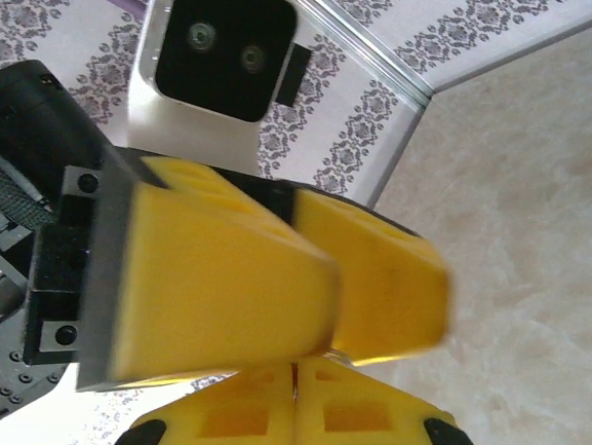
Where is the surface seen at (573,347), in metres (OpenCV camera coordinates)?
(0.207, 0.094, 0.302)

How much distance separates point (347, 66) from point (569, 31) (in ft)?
1.147

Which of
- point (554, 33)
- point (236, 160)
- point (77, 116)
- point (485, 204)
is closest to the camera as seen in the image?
point (236, 160)

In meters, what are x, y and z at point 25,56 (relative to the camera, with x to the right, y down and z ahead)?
(-0.396, -0.243, 0.578)

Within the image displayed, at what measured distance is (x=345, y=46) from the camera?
29.09 inches

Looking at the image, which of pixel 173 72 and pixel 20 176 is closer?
pixel 173 72

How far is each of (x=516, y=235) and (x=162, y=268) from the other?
1.378ft

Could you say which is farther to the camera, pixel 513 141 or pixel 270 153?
pixel 270 153

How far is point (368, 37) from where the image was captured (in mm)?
726

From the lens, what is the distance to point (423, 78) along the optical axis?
75.4cm

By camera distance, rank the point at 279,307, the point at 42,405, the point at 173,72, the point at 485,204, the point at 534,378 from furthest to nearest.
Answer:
the point at 42,405
the point at 485,204
the point at 534,378
the point at 173,72
the point at 279,307

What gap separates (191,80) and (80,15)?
2.015ft

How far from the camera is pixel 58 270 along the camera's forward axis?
11.1 cm

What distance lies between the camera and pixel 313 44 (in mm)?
725

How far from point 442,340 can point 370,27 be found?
734 mm

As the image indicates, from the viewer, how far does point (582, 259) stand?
1.092ft

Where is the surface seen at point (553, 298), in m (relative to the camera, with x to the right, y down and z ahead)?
(0.214, 0.063, 0.335)

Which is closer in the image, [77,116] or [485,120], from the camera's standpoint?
[77,116]

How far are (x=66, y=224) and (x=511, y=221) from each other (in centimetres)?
42.0

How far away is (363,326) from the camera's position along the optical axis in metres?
0.096

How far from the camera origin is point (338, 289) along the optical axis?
0.213ft

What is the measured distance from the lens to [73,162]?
6.74 inches

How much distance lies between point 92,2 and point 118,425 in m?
0.657
